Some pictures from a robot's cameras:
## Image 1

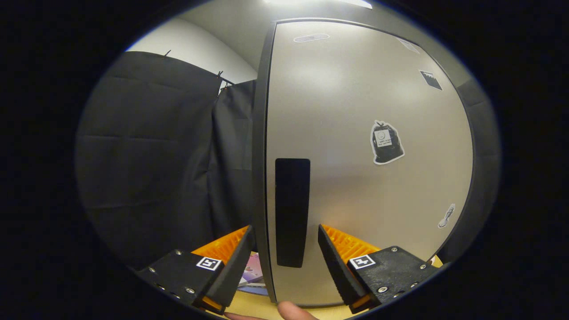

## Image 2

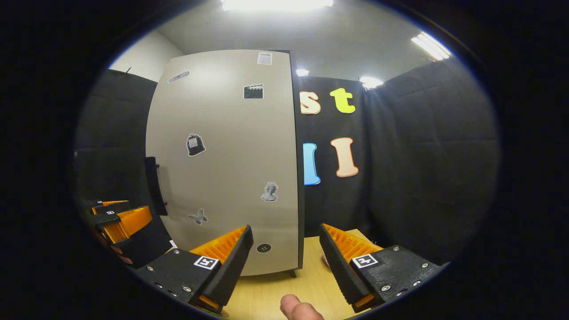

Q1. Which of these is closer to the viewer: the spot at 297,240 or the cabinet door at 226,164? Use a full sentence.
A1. Of the cabinet door at 226,164 and the spot at 297,240, the one nearer the lens is the cabinet door at 226,164.

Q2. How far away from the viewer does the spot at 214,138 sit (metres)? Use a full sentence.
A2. The distance from the camera to the spot at 214,138 is 0.273 metres.

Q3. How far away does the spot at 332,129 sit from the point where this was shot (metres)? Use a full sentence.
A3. Seen from the camera, the spot at 332,129 lies at a depth of 0.973 metres.

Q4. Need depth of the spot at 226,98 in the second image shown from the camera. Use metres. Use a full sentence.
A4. The distance between the lens and the spot at 226,98 in the second image shown is 0.273 metres.

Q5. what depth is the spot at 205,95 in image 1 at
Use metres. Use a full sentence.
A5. Looking through the camera, the spot at 205,95 in image 1 is about 0.953 metres away.

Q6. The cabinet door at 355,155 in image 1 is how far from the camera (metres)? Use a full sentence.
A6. From where the picture was taken, the cabinet door at 355,155 in image 1 is about 0.140 metres away.

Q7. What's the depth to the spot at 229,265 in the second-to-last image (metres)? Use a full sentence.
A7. Seen from the camera, the spot at 229,265 in the second-to-last image lies at a depth of 0.067 metres.

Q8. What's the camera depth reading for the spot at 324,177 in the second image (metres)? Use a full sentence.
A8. The spot at 324,177 in the second image lies at roughly 0.913 metres from the camera.

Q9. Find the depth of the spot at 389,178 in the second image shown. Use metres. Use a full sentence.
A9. Relative to the camera, the spot at 389,178 in the second image shown sits at a depth of 0.794 metres.

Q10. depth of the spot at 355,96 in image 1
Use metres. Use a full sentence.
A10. The spot at 355,96 in image 1 sits 0.138 metres from the camera.

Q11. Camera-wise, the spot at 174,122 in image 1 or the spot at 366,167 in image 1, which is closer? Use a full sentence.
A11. Of the spot at 174,122 in image 1 and the spot at 366,167 in image 1, the one in front from the camera's view is the spot at 366,167 in image 1.

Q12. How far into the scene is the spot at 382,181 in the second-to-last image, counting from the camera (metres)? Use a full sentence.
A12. The distance from the camera to the spot at 382,181 in the second-to-last image comes out to 0.133 metres.

